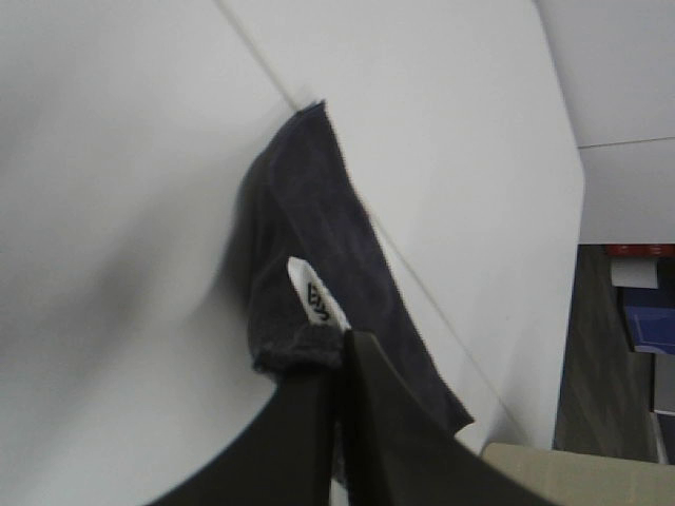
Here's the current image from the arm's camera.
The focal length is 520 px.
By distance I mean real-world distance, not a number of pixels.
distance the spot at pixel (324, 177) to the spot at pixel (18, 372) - 205 mm.
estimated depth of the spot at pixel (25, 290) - 201 mm.
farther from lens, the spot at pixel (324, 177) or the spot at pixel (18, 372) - The spot at pixel (324, 177).
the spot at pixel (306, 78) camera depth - 343 mm.
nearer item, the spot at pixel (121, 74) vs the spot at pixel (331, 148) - The spot at pixel (121, 74).
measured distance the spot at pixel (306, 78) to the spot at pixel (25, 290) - 212 mm.
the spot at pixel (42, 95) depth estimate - 210 mm.
